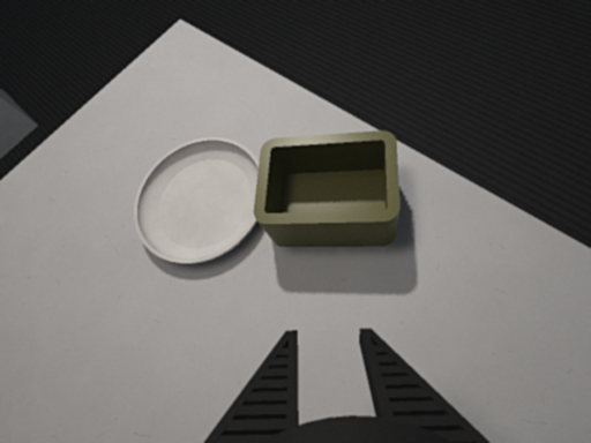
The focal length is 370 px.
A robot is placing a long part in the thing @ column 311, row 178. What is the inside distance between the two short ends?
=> approximately 9.2 cm
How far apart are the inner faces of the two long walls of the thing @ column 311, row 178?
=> approximately 6.1 cm
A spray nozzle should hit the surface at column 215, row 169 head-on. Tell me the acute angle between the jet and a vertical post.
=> approximately 0 deg
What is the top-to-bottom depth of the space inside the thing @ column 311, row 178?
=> approximately 4.5 cm
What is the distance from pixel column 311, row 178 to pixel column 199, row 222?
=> approximately 11.5 cm
